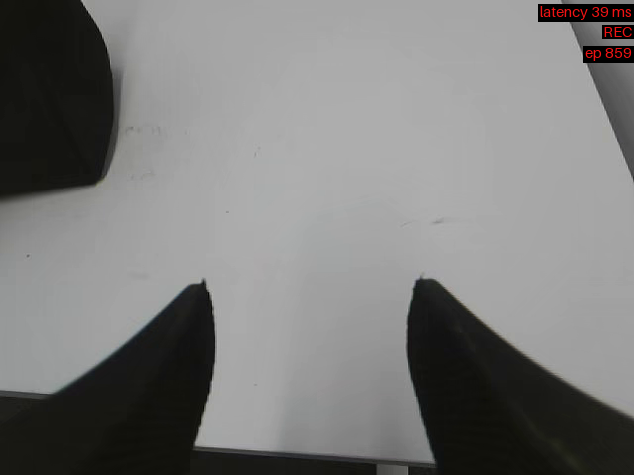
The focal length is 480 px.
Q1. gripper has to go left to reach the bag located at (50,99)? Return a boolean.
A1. True

